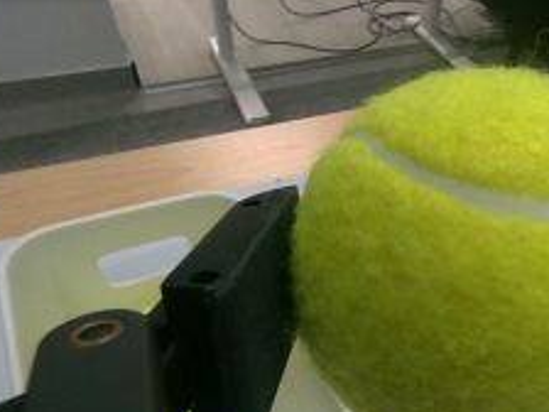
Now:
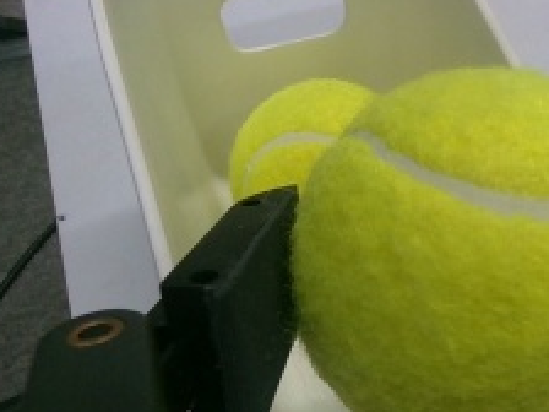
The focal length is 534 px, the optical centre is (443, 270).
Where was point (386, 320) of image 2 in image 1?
moved
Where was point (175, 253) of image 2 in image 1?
out of view
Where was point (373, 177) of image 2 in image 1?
moved
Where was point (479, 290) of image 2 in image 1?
moved
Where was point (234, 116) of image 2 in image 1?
hidden
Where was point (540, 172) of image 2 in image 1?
moved
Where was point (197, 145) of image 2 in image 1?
hidden
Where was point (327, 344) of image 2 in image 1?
on the gripper
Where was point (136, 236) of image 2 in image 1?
out of view
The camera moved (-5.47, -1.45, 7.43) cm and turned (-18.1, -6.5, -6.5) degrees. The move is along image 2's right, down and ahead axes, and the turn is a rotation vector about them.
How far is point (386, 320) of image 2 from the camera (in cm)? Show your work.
Same point in image 1: it moved, so can't triangulate
Estimated depth ~ 8.1 cm
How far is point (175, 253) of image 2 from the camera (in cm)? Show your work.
Same point in image 1: out of view, so can't triangulate
Estimated depth ~ 11.9 cm
